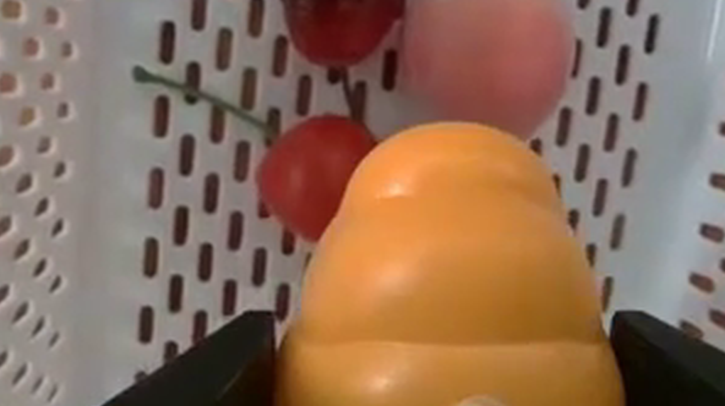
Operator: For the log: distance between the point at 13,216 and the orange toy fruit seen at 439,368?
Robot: about 77 millimetres
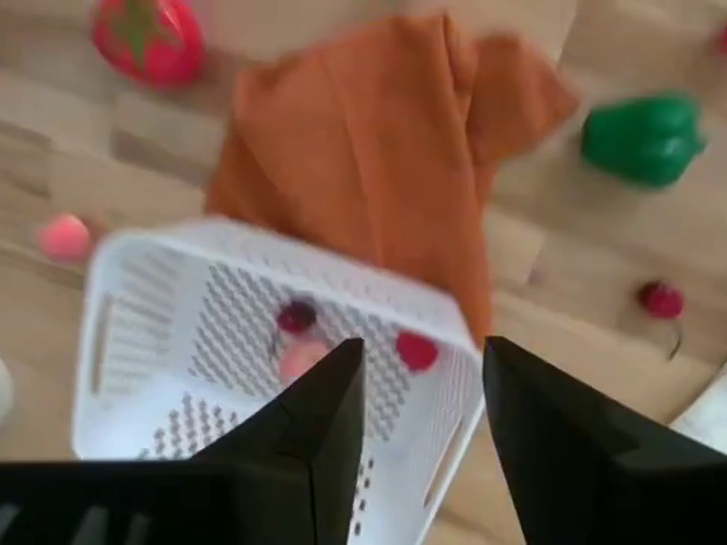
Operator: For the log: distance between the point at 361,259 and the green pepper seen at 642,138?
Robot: about 163 millimetres
